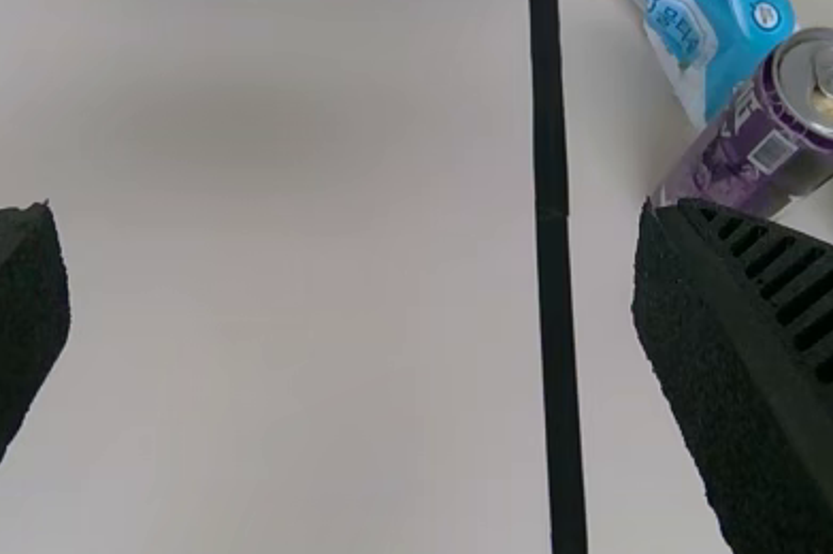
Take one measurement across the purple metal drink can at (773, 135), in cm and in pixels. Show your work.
Actual span ≈ 5.2 cm
Edges: (734, 96), (821, 183)
Span in the image = √((821 - 734)² + (183 - 96)²) = 123 px
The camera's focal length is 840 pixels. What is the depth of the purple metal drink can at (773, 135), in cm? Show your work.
Depth = focal length × actual span / span in the image = 840 × 5.2 / 123 = 35.5 cm
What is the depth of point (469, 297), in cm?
44.9
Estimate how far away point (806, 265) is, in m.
0.10
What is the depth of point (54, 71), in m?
0.49
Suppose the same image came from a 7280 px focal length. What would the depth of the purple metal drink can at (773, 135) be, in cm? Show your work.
Depth = focal length × actual span / span in the image = 7280 × 5.2 / 123 = 307.8 cm
